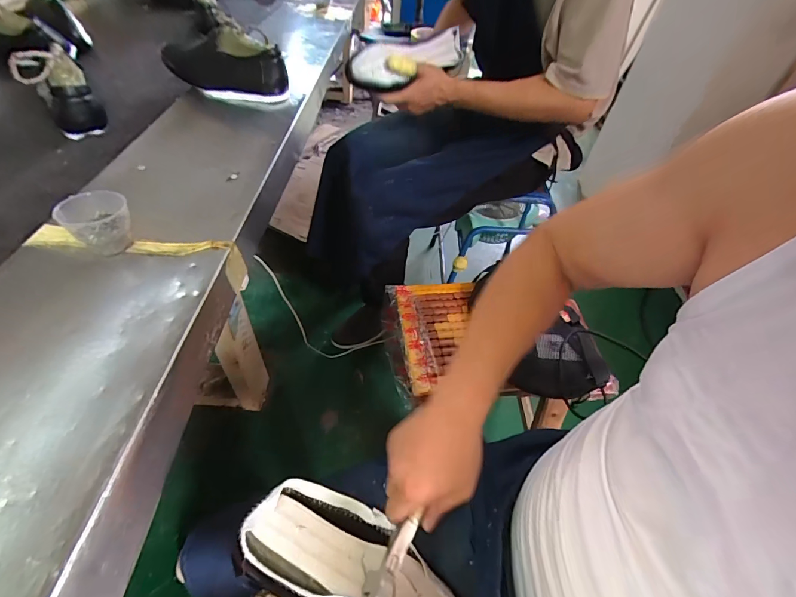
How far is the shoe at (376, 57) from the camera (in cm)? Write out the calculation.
Edges: (345, 75), (463, 52)
Real span parallel to the image plane ≈ 22.2 cm
Span in pixels = √((463 - 345)² + (75 - 52)²) = 120 px
Focal length ≈ 380 px
Distance = focal length × real span / span in pixels = 380 × 22.2 / 120 = 70.3 cm
